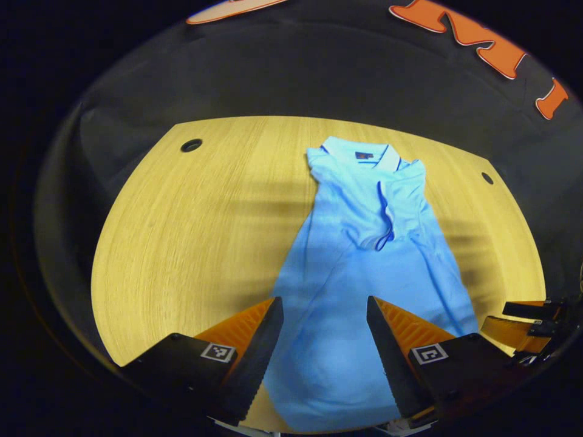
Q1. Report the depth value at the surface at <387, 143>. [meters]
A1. The camera is 0.417m from the surface at <387, 143>.

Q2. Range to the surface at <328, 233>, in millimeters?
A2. Around 262mm.

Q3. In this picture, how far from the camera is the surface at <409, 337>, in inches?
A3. Somewhere near 2.8in.

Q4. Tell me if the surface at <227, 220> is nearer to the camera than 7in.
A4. No

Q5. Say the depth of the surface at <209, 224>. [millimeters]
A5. Somewhere near 284mm.

